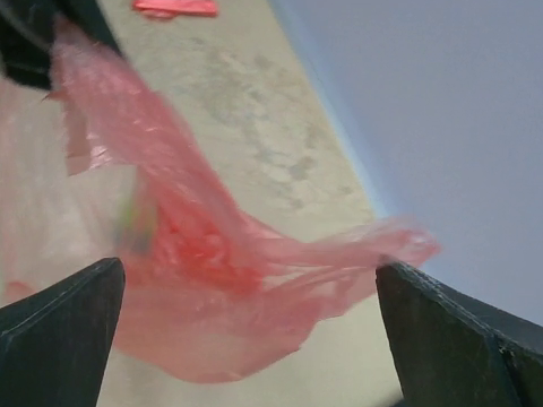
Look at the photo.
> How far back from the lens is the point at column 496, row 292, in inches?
Roughly 20.9in from the viewpoint.
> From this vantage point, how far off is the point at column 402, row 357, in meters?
0.126m or so.
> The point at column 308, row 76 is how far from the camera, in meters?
Maybe 0.686m.
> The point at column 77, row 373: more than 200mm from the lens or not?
No.
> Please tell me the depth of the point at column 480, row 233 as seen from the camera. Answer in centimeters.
Roughly 53.1cm.
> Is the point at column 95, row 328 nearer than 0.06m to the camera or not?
No.
